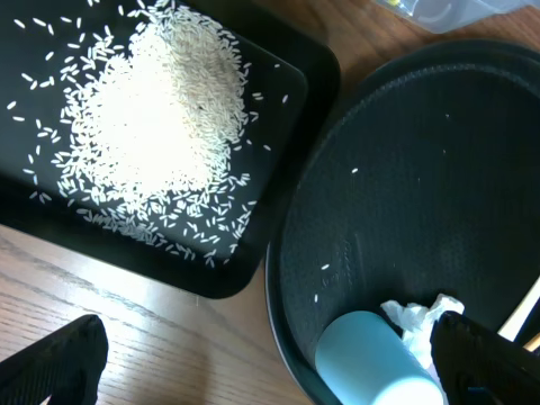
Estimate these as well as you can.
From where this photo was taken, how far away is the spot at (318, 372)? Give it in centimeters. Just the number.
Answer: 30.9
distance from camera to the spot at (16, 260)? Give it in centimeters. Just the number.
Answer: 25.5
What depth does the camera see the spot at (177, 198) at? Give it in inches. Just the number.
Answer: 10.6
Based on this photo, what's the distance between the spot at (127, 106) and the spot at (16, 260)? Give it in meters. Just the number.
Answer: 0.134
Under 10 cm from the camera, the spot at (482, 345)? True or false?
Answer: True
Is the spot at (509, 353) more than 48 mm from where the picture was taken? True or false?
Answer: True
